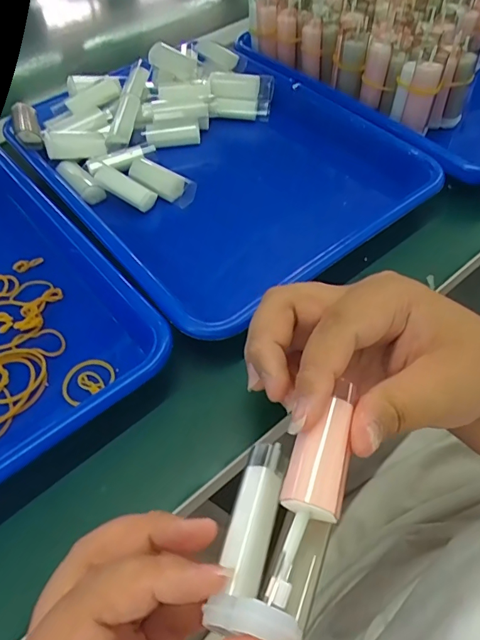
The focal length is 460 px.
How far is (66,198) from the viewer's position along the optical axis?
1.146ft

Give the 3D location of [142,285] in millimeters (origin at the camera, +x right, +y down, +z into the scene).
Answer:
(-65, -23, 303)

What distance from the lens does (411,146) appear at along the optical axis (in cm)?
36.4

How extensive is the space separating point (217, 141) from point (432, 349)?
307mm

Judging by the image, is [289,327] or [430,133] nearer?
[289,327]

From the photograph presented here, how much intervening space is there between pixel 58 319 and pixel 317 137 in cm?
28.0

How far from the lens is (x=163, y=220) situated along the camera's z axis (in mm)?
375

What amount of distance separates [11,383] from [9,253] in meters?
0.114

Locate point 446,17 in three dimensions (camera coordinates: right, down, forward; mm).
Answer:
(184, -270, 406)

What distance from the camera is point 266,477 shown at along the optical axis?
18.8 centimetres

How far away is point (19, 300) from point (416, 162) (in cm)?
32.1

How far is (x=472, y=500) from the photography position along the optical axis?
15.77 inches

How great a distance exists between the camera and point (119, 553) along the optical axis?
0.174 meters

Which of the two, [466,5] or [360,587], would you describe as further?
[466,5]

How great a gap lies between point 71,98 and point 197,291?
242 millimetres

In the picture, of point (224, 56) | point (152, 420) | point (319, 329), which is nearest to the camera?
point (319, 329)

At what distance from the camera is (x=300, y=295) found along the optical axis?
223 mm

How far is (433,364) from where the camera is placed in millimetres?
213

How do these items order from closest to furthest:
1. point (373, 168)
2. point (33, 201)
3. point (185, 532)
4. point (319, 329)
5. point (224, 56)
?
point (185, 532)
point (319, 329)
point (33, 201)
point (373, 168)
point (224, 56)

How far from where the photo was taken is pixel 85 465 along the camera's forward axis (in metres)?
0.263

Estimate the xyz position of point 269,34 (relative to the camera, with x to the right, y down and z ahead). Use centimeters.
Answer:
(3.0, -28.3, 45.3)

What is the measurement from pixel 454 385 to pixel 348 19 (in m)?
0.354
